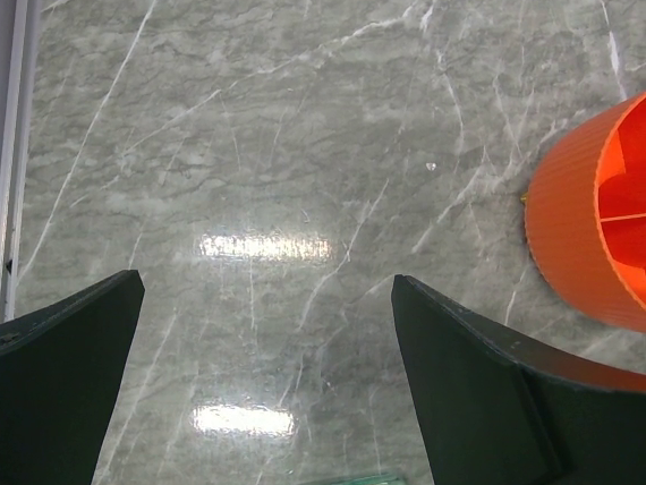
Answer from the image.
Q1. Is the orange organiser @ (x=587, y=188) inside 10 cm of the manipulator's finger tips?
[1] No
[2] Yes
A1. 1

